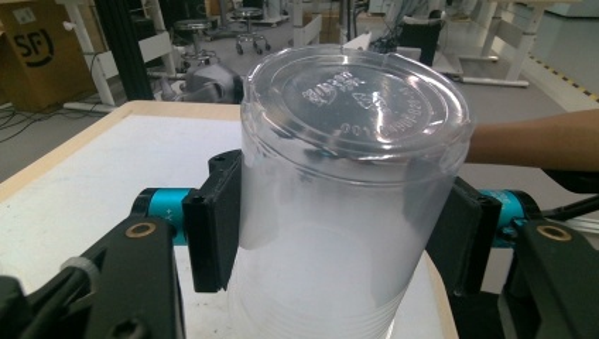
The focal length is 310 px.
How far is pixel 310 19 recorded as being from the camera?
9.248 feet

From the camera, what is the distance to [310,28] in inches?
106.07

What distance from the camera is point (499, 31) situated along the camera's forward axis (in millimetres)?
2818

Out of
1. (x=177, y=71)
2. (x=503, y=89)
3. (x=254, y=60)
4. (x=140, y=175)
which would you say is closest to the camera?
(x=140, y=175)

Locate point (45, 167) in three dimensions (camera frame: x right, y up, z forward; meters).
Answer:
(-0.397, 0.003, 0.475)

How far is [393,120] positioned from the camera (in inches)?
2.88

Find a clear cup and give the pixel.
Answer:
[349, 185]

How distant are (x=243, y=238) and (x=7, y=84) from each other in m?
2.752

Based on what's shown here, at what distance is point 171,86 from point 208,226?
2.527 meters

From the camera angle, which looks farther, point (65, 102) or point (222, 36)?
point (222, 36)

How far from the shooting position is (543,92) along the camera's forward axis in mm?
2370

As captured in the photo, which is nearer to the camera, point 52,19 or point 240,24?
point 52,19

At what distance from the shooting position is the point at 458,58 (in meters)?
2.958

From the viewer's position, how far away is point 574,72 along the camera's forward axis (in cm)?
261.4

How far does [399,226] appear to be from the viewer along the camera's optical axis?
75 millimetres

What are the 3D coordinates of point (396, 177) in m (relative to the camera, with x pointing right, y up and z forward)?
(0.021, -0.002, 0.066)

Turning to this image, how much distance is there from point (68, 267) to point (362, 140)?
66 millimetres

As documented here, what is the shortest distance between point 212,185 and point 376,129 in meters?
0.044
